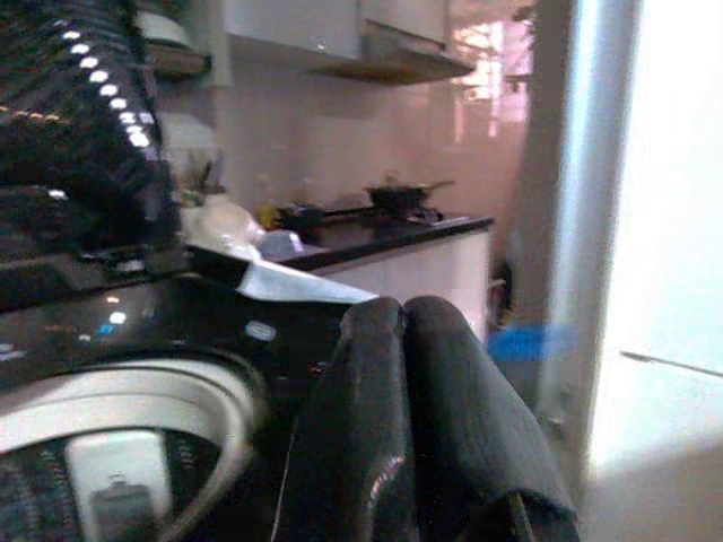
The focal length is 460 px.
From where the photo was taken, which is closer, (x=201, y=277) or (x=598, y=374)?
(x=598, y=374)

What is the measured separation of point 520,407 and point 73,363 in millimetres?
539

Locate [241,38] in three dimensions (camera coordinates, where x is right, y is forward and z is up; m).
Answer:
(-0.307, 1.071, 0.556)

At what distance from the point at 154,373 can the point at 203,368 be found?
0.08 meters

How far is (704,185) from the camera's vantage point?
293 millimetres

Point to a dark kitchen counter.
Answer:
[373, 230]

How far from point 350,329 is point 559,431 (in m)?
0.35

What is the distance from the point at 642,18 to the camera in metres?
0.28

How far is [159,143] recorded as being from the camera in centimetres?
46.6

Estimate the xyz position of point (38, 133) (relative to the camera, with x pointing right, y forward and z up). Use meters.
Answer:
(-0.284, 0.384, 0.119)

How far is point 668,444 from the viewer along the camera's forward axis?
0.33 meters

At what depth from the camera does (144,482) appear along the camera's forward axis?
0.58 meters

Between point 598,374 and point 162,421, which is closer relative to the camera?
point 598,374

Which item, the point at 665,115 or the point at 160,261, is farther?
the point at 160,261

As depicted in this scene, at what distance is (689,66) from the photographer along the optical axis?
0.28m

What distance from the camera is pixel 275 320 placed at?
0.43 metres

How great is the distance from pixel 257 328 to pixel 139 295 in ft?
0.50

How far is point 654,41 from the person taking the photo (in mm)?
289
